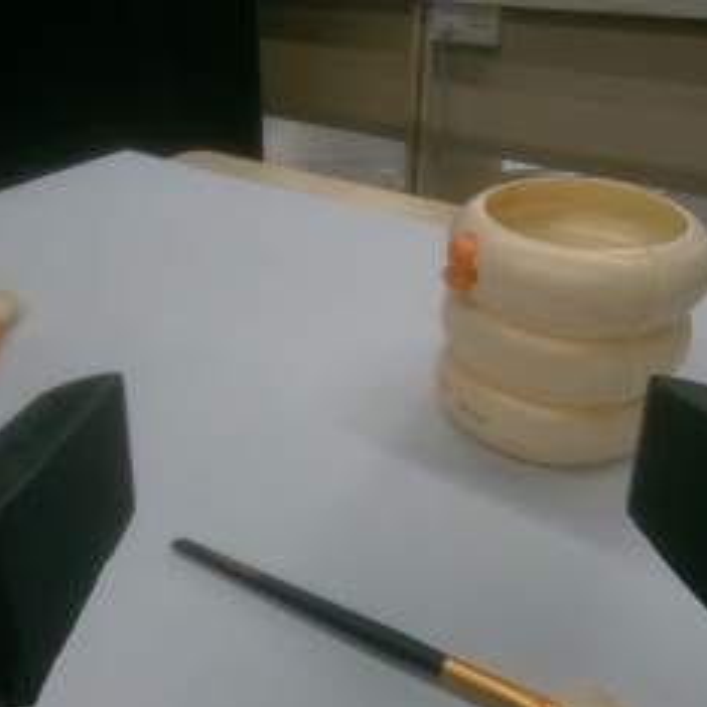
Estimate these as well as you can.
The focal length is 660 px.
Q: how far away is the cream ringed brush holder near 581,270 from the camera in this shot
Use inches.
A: 8.9 inches.
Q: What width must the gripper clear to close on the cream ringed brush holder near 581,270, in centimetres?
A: 9.5 centimetres.
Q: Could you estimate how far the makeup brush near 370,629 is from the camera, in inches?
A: 8.4 inches.
